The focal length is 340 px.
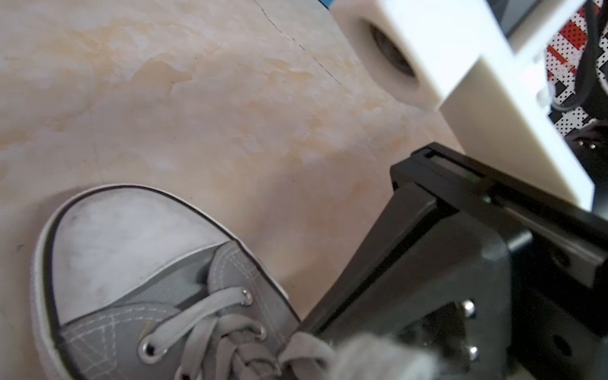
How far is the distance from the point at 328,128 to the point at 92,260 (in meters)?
0.215

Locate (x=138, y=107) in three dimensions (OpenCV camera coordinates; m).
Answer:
(-0.106, -0.050, 0.242)

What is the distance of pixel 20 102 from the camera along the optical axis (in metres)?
0.213

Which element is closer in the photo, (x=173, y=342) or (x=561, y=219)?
(x=561, y=219)

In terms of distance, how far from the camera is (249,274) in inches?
6.34

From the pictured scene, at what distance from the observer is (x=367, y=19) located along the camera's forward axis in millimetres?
79

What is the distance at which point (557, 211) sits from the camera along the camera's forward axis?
9.2cm

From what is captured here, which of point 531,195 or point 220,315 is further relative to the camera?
point 220,315

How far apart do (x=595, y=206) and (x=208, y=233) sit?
0.159m

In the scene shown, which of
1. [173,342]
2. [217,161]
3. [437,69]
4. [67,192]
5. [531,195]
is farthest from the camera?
[217,161]

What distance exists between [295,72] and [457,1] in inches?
11.28

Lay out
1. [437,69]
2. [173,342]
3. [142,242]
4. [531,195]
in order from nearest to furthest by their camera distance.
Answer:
[437,69] → [531,195] → [173,342] → [142,242]

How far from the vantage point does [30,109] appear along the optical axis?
212 mm

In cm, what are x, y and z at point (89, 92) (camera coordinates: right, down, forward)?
(-13.1, -5.6, 23.5)

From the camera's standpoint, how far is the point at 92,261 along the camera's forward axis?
143 mm

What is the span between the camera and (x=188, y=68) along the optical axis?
286 mm

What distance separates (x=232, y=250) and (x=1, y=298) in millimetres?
92

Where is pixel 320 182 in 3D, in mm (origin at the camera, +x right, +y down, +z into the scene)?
(15, -5, 267)

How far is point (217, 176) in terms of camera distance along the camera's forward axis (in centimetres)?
23.2

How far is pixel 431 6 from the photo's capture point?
0.233 feet

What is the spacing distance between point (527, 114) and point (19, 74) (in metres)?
0.265

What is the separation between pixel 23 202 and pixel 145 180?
0.053 metres

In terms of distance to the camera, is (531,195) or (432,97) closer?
(432,97)
